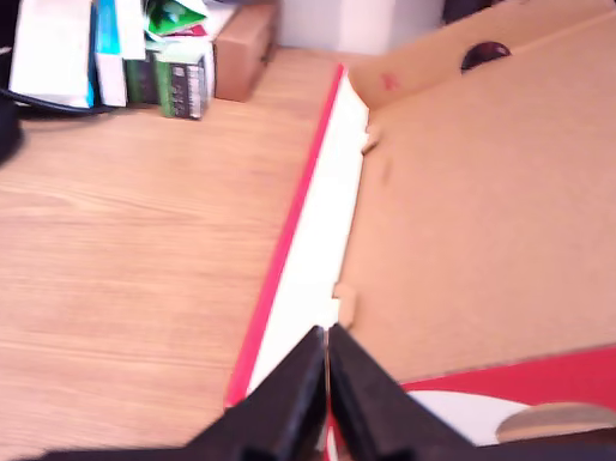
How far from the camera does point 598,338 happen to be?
0.194 meters

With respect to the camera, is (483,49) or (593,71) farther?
(483,49)

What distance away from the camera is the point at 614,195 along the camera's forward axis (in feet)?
0.792

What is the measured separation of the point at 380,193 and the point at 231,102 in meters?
0.208

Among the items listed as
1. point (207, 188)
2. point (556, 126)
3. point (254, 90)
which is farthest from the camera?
point (254, 90)

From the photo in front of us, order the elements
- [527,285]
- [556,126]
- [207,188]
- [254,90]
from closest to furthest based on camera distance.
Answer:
[527,285] < [556,126] < [207,188] < [254,90]

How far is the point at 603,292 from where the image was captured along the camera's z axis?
0.206m

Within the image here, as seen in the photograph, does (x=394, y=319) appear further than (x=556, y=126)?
No

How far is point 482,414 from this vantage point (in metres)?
0.210

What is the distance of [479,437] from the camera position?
0.705ft

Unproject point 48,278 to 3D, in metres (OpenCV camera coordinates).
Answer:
(-0.142, 0.026, 0.301)

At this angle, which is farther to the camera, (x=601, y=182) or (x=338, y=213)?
(x=338, y=213)

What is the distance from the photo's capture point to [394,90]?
17.43 inches

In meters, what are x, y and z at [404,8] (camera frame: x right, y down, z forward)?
(0.100, -0.231, 0.564)

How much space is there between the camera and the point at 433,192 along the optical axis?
0.312m

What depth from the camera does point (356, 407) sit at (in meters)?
0.091

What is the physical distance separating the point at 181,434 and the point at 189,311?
71 mm

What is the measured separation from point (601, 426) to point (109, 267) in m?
0.251

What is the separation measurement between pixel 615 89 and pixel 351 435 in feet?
0.948

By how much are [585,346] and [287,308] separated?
119 millimetres

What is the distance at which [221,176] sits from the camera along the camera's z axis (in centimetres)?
39.2

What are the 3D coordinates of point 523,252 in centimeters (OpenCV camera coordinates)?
(9.6, 1.0, 24.2)

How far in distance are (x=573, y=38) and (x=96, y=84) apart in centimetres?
36.1
